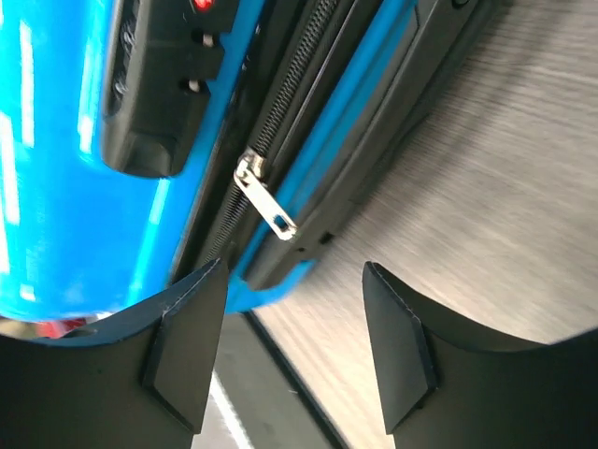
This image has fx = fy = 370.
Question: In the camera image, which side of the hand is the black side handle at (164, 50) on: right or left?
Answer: Left

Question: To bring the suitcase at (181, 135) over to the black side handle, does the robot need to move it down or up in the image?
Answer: Up

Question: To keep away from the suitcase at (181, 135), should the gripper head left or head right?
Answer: Right

